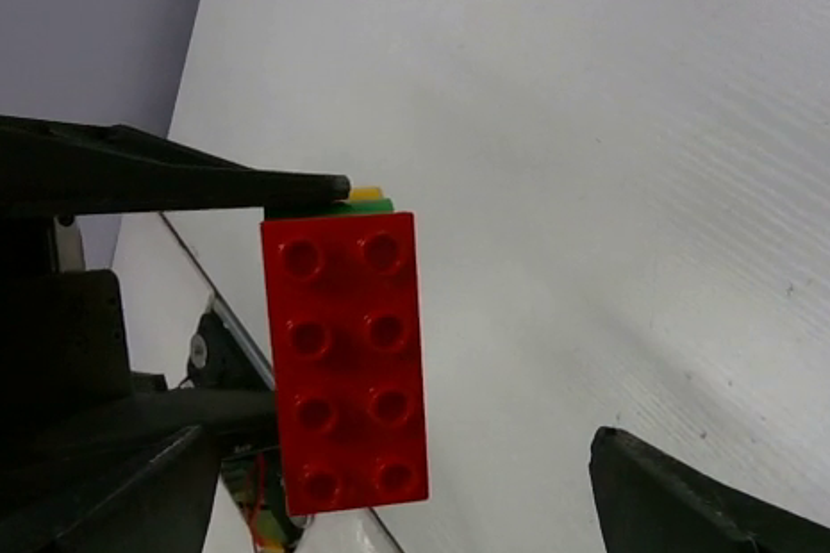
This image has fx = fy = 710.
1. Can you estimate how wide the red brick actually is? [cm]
~3.1 centimeters.
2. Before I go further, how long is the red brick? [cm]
~6.2 centimeters.
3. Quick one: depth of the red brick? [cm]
~14.8 centimeters.
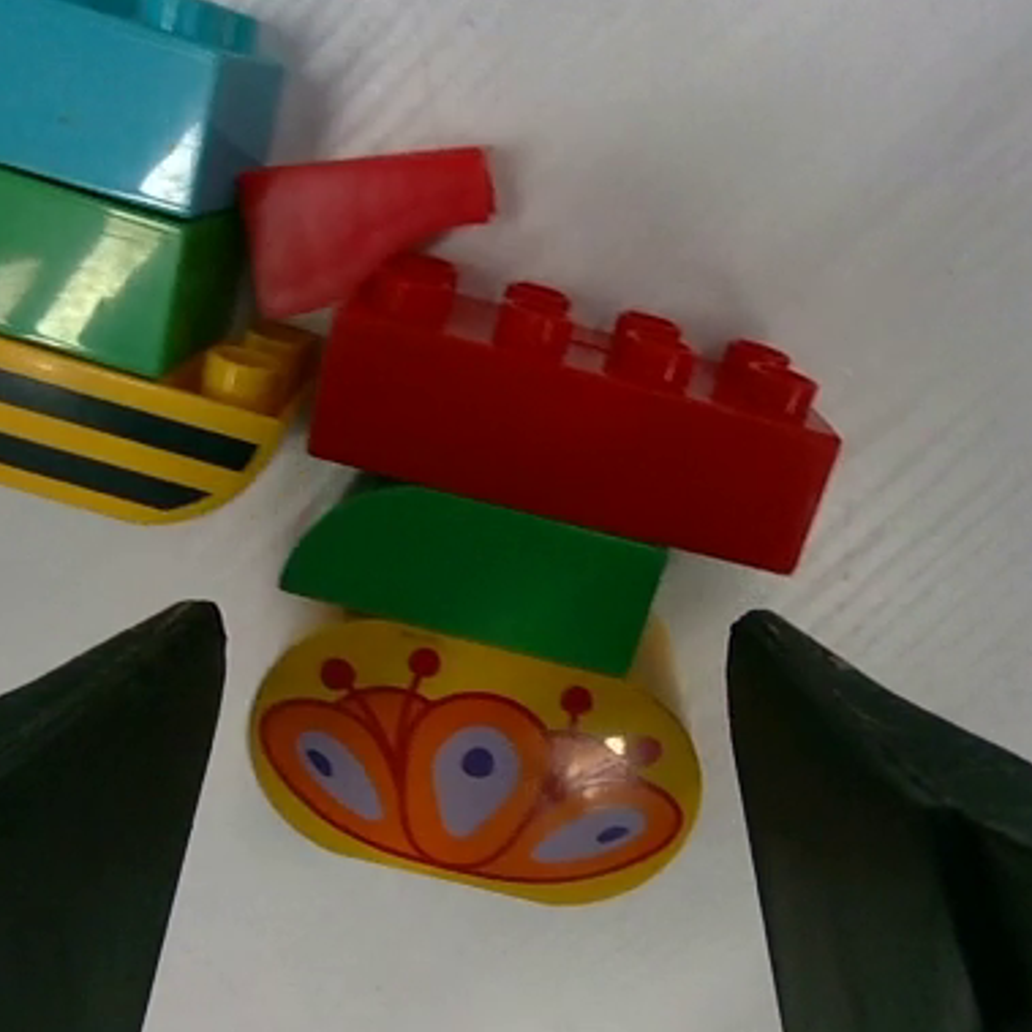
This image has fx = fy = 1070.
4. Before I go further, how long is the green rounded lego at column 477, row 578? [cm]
~4.5 centimeters.
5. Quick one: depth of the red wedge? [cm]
~13.8 centimeters.
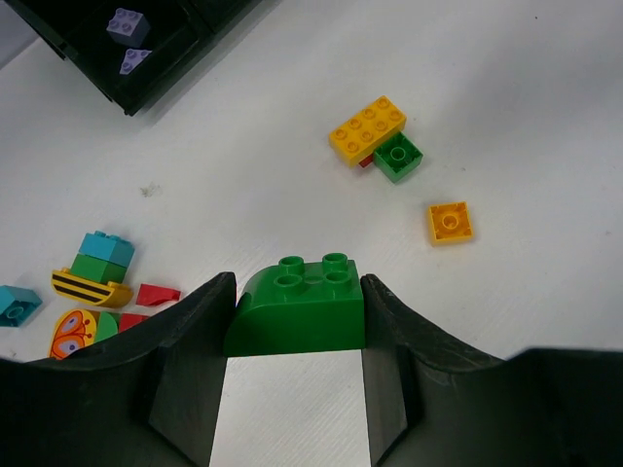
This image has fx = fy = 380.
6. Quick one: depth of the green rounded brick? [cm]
~11.8 centimeters.
